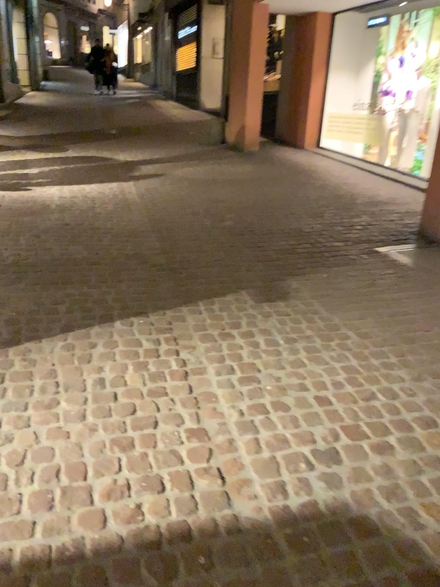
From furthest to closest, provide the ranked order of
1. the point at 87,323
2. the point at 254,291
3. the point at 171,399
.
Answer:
the point at 254,291 → the point at 87,323 → the point at 171,399

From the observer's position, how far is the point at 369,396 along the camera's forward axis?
89.8 inches

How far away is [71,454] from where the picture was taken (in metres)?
1.83

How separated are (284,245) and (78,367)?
7.80 ft

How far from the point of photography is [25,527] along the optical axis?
153 cm

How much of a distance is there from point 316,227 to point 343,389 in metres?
2.72

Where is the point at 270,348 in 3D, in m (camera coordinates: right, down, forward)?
(0.28, 0.33, 2.63)

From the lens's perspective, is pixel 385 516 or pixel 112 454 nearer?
pixel 385 516

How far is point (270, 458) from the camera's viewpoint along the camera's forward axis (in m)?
1.88

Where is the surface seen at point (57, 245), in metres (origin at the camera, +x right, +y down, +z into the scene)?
(-1.29, -0.33, 3.89)

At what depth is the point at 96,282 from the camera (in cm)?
329

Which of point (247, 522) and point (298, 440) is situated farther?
point (298, 440)

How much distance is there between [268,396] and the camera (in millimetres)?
2238

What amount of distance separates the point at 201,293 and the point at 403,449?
1649 millimetres

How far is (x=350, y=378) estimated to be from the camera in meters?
2.41

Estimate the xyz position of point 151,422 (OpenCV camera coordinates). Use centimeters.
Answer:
(-28, 56, 203)

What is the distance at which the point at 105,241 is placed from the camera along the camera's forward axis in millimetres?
4062

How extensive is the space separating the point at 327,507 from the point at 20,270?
2583mm

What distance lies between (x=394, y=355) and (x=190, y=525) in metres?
1.53

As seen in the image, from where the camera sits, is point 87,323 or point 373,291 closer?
point 87,323

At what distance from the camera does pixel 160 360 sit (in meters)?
2.47

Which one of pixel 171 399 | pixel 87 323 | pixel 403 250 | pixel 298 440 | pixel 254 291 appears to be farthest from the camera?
pixel 403 250

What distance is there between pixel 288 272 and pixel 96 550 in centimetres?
252
